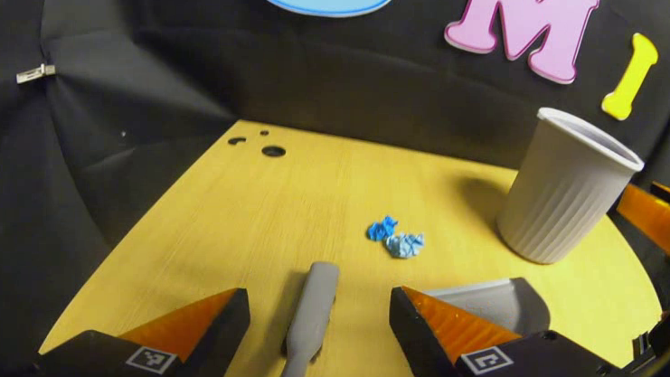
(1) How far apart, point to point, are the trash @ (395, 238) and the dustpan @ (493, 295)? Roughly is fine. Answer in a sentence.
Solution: As the crow flies, the trash @ (395, 238) to the dustpan @ (493, 295) is 19 centimetres.
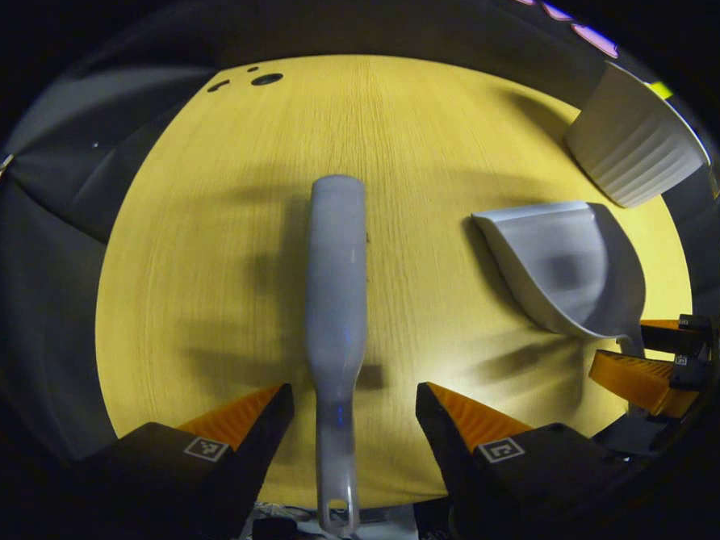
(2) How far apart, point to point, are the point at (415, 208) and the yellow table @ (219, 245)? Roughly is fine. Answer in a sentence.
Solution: As the crow flies, the point at (415, 208) to the yellow table @ (219, 245) is 18 centimetres.
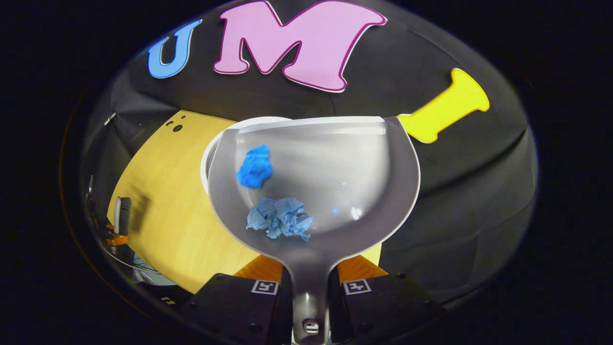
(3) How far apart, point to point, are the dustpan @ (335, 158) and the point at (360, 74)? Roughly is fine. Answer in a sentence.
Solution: As the crow flies, the dustpan @ (335, 158) to the point at (360, 74) is 21 centimetres.
